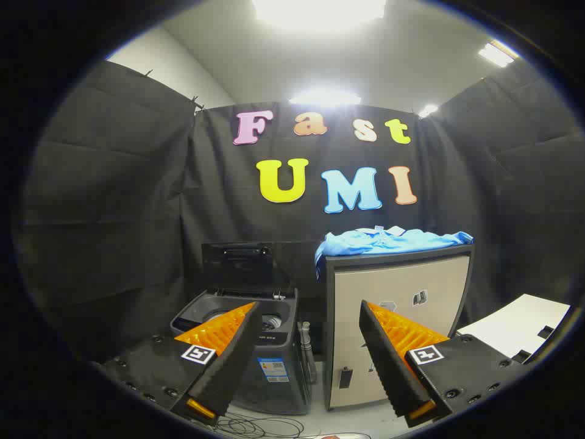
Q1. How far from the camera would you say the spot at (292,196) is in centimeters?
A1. 117.9

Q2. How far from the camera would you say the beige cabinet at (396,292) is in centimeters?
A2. 36.7

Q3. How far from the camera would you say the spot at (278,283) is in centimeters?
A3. 67.4

